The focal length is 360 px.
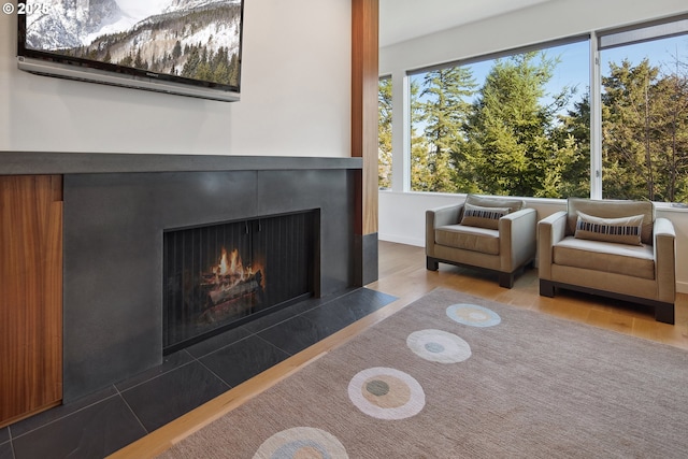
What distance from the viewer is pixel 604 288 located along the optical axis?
2.88 m

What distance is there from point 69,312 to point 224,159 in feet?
3.59

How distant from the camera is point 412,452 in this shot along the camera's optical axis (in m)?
1.41

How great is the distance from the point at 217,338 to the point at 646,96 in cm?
442

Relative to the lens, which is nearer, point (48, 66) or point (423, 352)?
point (48, 66)

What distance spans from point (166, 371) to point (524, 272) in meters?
3.53

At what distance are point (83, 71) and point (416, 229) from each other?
4331 mm

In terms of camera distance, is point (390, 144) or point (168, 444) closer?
point (168, 444)

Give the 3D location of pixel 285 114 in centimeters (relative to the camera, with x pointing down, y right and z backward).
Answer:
(-85, -43, -267)

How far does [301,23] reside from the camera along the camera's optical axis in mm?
2732

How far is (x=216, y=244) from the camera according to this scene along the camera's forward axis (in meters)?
2.38

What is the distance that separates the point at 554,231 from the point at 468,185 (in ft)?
6.03

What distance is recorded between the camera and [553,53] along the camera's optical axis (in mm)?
4086

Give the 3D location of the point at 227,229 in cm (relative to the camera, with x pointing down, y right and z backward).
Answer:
(0, -79, -243)

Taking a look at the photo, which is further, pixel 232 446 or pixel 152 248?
pixel 152 248

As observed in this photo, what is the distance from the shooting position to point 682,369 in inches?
78.2

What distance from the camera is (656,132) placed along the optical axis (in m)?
3.48

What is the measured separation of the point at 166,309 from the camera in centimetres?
215

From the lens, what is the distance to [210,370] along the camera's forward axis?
197cm

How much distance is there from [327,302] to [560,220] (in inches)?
90.5

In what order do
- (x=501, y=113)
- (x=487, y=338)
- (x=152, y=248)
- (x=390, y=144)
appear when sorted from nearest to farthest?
(x=152, y=248) < (x=487, y=338) < (x=501, y=113) < (x=390, y=144)

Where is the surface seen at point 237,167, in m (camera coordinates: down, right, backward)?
(-0.39, -0.66, -2.24)

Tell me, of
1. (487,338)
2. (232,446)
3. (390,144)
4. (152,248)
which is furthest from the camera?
(390,144)
